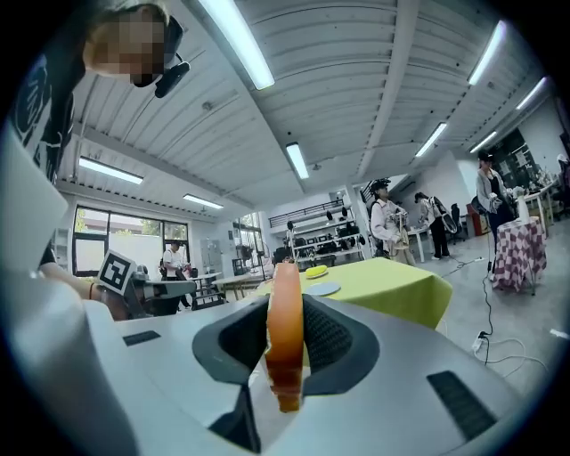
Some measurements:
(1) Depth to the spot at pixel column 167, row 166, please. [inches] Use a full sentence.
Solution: The distance from the camera to the spot at pixel column 167, row 166 is 76.2 in.
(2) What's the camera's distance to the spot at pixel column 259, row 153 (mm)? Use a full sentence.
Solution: The estimated depth of the spot at pixel column 259, row 153 from the camera is 2446 mm.
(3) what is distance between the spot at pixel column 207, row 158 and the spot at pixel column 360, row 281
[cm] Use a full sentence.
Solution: Going straight from the spot at pixel column 207, row 158 to the spot at pixel column 360, row 281 covers 296.7 cm.
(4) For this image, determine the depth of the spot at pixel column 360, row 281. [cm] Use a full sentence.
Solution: Looking through the camera, the spot at pixel column 360, row 281 is about 54.4 cm away.
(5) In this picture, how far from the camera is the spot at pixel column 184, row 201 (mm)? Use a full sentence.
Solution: The distance between the lens and the spot at pixel column 184, row 201 is 3470 mm.
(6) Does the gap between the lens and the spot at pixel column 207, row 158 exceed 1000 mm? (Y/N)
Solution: Y
